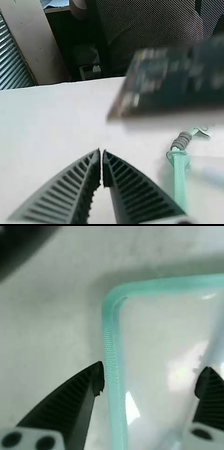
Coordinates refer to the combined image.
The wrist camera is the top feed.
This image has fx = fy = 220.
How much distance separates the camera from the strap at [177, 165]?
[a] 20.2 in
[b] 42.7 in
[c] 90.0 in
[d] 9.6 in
d
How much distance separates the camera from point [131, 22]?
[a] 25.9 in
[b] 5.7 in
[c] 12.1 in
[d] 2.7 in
a
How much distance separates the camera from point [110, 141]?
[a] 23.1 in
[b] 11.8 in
b
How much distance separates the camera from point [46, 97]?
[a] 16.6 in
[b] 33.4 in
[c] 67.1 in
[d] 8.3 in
a
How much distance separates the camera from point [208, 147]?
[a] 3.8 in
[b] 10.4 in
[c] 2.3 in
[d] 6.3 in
b
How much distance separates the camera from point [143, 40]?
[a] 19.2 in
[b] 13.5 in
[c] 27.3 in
c
